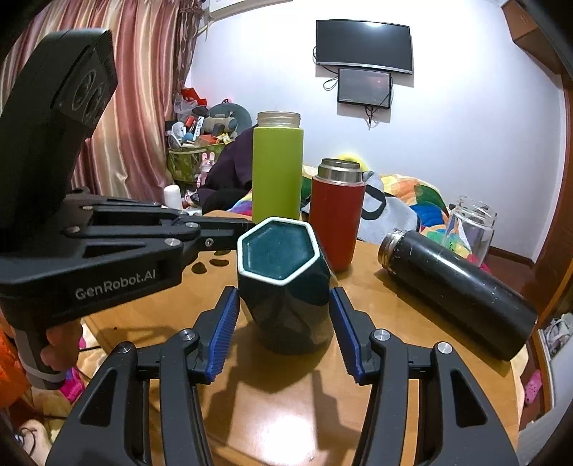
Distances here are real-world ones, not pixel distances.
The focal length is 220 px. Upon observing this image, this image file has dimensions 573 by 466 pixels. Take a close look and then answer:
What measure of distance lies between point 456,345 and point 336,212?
0.19m

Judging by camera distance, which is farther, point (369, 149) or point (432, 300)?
point (369, 149)

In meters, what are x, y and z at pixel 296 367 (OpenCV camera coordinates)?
(0.011, 0.098, 0.147)

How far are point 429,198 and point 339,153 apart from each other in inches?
42.17

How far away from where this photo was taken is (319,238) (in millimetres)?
249

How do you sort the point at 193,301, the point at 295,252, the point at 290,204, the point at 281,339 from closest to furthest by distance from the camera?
1. the point at 295,252
2. the point at 281,339
3. the point at 193,301
4. the point at 290,204

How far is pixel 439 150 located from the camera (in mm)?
1284

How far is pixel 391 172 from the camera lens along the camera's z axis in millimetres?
1548

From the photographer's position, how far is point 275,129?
0.749ft

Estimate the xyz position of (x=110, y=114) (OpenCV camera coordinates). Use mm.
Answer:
(-1331, -956, 1129)

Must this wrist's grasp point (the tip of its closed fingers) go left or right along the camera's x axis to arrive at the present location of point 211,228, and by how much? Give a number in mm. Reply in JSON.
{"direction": "left", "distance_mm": 42}

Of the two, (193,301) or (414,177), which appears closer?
(193,301)

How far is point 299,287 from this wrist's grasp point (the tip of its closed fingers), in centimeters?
2.6

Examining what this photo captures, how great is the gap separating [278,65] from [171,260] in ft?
6.62

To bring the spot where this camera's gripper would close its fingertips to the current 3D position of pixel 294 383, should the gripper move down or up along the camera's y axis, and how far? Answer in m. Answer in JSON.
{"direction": "down", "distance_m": 0.068}

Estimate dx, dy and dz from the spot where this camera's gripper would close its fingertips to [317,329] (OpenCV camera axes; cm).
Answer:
(2.3, 2.3, 0.6)

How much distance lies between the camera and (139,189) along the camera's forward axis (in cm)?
154.4

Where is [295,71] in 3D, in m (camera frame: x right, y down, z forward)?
(0.115, -1.366, 1.445)

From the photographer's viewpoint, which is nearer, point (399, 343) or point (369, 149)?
point (399, 343)

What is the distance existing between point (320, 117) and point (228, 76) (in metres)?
1.00

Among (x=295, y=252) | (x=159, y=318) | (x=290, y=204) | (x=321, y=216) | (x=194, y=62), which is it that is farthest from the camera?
(x=194, y=62)

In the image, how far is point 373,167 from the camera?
1598 mm

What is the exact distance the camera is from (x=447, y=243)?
220mm

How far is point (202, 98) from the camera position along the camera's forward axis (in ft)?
6.08

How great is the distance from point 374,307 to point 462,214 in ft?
0.52

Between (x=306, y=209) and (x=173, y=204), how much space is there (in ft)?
2.35

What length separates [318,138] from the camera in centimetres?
167.1
